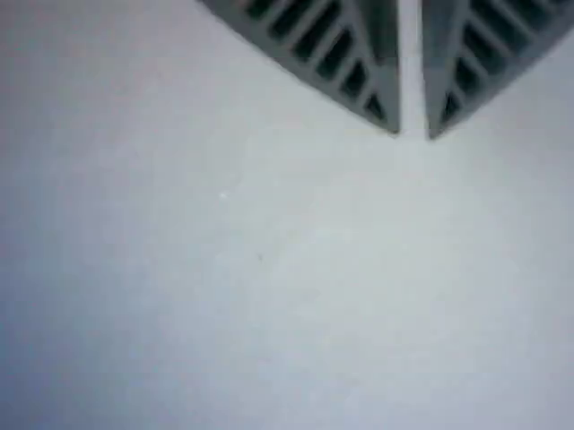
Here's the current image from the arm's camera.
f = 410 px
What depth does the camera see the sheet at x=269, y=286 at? Approx. 0.166 meters
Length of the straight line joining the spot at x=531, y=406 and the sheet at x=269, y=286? Approx. 0.110 meters
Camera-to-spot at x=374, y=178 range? Approx. 0.181 meters
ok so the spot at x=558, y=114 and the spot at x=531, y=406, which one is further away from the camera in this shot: The spot at x=558, y=114
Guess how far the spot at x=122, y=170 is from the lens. Approx. 0.179 meters
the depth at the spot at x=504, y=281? Approx. 0.169 meters
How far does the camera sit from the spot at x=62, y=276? Approx. 0.164 meters
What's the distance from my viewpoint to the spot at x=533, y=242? Approx. 0.175 meters
